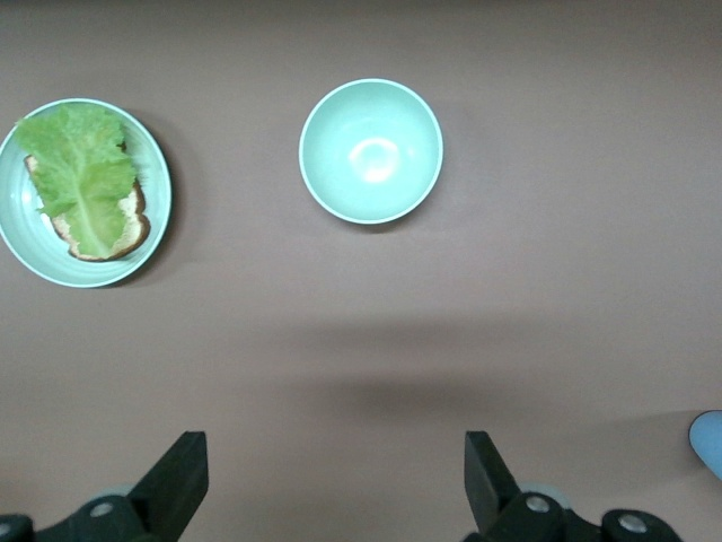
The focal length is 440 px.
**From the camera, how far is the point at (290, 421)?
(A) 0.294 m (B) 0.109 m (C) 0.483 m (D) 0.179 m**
C

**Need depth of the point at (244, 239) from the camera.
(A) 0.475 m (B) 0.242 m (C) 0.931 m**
A

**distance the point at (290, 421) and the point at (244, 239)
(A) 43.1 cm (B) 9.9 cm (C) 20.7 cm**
C

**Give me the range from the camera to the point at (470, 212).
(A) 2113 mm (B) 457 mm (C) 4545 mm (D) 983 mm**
B

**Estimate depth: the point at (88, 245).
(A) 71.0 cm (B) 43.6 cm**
B

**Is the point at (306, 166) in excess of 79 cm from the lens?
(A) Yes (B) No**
B

